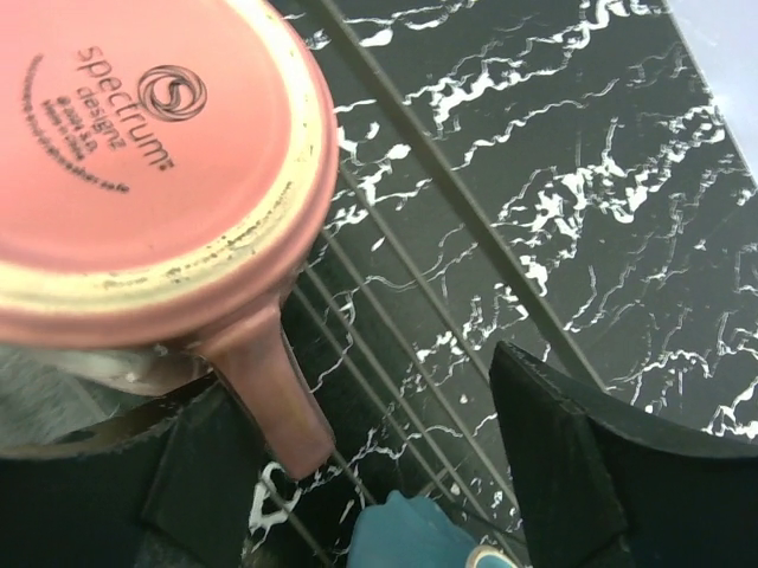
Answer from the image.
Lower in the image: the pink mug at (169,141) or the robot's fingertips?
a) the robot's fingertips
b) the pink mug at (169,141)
a
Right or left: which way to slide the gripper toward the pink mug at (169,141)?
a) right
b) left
b
